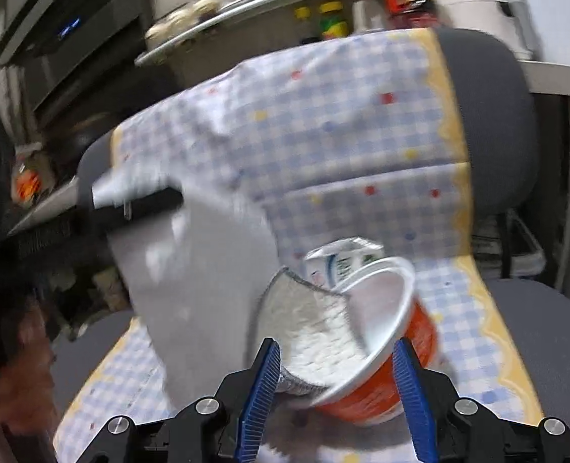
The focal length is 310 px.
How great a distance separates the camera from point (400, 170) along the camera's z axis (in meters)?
0.366

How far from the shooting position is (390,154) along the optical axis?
1.197 ft

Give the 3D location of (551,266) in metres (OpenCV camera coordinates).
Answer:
(0.556, 0.056, 0.475)

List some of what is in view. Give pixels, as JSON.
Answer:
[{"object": "noodle cup", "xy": [381, 329]}]

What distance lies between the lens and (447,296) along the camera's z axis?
347mm

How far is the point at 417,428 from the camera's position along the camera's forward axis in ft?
0.222

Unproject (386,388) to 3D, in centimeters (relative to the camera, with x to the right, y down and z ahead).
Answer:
(6.3, 10.0, 17.4)

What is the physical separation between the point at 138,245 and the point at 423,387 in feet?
0.493

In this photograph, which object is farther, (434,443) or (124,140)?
(124,140)

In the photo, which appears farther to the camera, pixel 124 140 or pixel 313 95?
pixel 124 140

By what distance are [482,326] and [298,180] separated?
28.8 centimetres

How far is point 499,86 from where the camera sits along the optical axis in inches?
11.79

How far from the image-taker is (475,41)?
1.003 ft

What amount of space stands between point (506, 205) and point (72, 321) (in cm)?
182.5

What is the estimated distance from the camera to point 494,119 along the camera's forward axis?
1.016 feet

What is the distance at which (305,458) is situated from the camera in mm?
205

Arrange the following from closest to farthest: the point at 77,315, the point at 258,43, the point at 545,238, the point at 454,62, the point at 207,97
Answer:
1. the point at 454,62
2. the point at 207,97
3. the point at 545,238
4. the point at 258,43
5. the point at 77,315

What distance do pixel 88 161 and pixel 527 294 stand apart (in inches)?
31.81
